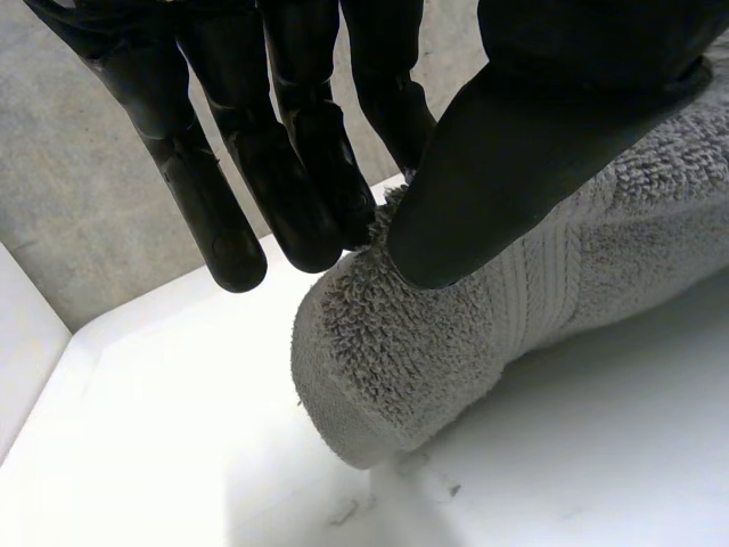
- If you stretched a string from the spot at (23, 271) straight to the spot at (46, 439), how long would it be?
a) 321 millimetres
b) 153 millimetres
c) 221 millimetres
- a)
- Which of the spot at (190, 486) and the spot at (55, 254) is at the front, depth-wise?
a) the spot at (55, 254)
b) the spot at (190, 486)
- b)
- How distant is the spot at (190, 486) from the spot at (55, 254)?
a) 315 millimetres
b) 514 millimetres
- b)
